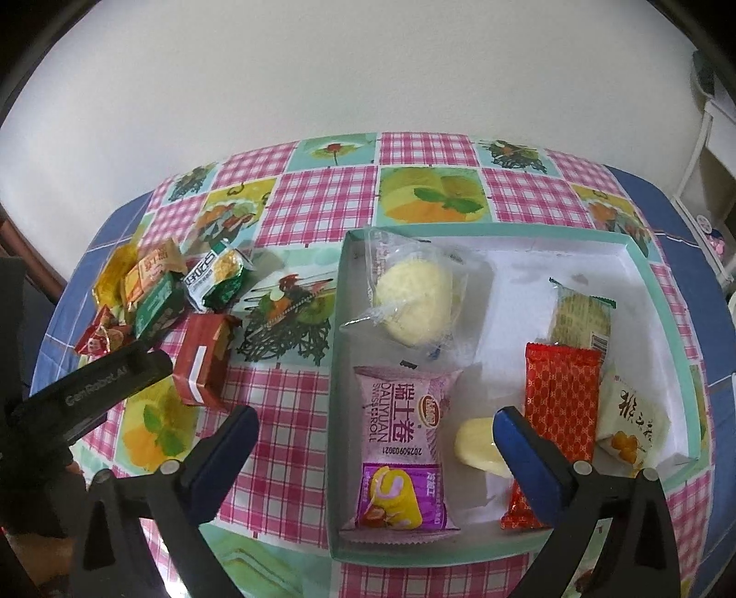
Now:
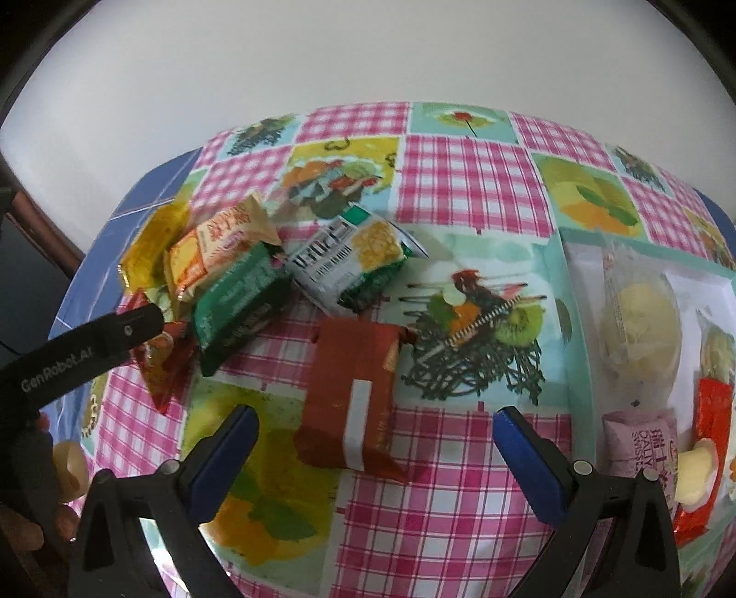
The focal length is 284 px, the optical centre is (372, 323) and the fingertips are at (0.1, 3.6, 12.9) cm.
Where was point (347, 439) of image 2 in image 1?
[190, 381]
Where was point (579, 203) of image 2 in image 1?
[410, 203]
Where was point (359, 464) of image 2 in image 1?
[200, 399]
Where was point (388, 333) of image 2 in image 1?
[219, 318]
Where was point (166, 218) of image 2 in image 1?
[123, 254]
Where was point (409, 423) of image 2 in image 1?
[236, 377]
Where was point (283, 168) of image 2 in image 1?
[199, 212]
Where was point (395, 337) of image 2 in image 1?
[222, 320]
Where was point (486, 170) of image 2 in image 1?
[331, 194]
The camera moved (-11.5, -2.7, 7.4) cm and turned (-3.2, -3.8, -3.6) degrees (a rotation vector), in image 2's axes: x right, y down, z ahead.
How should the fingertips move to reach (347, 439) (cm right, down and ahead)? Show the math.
Match in image 1: (190, 381)
Lens distortion: too large to triangulate
Depth ≈ 11.5 cm
Right of the camera ≈ -1.1 cm
Down from the camera ≈ 5.0 cm
From the fingertips = (right, down, depth) − fingertips = (-1.1, 5.0, 11.5) − (0.1, 3.6, 12.9) = (-1.2, 1.4, -1.4) cm
Is that point where the fingertips would close? yes
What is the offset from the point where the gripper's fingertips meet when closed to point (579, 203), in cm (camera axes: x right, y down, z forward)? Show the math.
Match in image 1: (410, 203)
Lens distortion: too large to triangulate
Depth ≈ 17.9 cm
Right of the camera ≈ 17.8 cm
Down from the camera ≈ -10.3 cm
From the fingertips = (right, down, depth) − fingertips = (17.8, -10.3, 17.9) − (0.1, 3.6, 12.9) = (17.7, -13.9, 5.0) cm
Is that point where the fingertips would close? no
